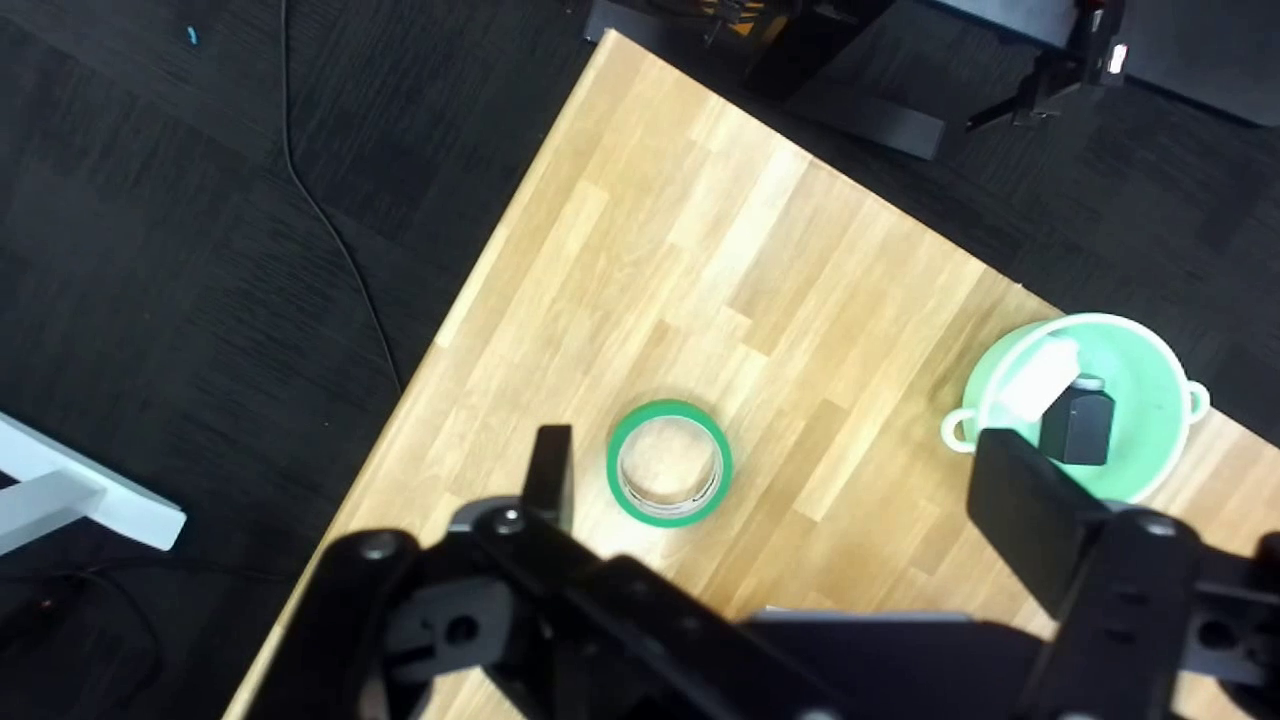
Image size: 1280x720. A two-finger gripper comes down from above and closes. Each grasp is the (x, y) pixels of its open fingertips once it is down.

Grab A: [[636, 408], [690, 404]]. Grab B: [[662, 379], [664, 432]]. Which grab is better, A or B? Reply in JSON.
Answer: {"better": "B", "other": "too_narrow"}

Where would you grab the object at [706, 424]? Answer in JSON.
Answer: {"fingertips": [[700, 453], [739, 444]]}

